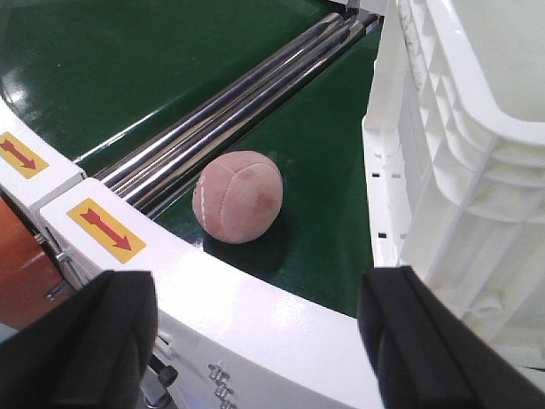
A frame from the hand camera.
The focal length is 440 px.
> Of point <186, 204> and the box wall at <463, 169>, which sits deeper in the scene?
point <186, 204>
> Determine whether point <498, 309> is located at a distance greater than 500 millimeters from the camera. Return a boolean.
false
> Please tell me the depth of point <477, 318> as seen from the camera. Use millimeters. A rough figure will do. Number only.
288
> In this image, is point <156, 15> over 1000 millimeters away from the camera? Return a boolean.
false
> What's the spatial distance between point <186, 204> and the box wall at <463, 169> (millimeters)? A rough figure will do. Number only.
305
